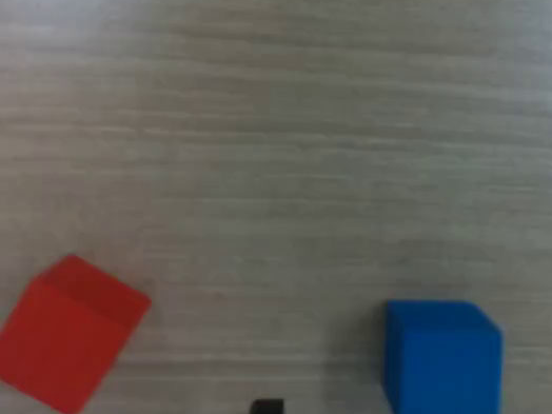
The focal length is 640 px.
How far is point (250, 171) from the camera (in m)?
0.175
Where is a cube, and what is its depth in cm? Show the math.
Location: (444, 352)
Endpoints: (385, 364), (501, 367)
Apparent span = √((501 − 385)² + (367 − 364)²) = 116 px
Physical span ≈ 3.1 cm
Depth = focal length × physical span ÷ apparent span = 640 × 3.1 ÷ 116 = 17.1 cm
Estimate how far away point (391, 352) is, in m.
0.172
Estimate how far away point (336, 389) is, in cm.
18.4
